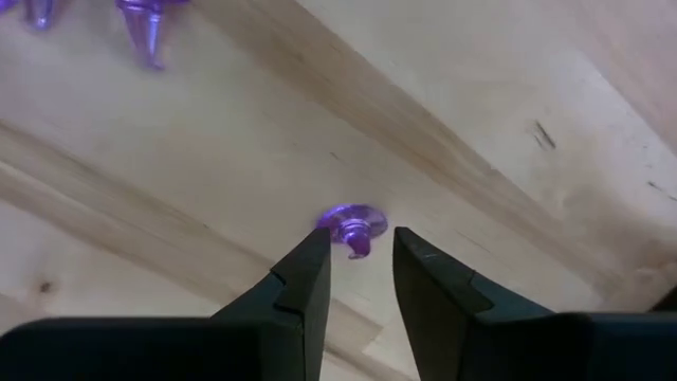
Prompt: how far to the purple trinket located at column 355, row 221 from gripper tips in each direction
[metres]
Response: 0.004 to the left, 0.004 up and 0.011 forward

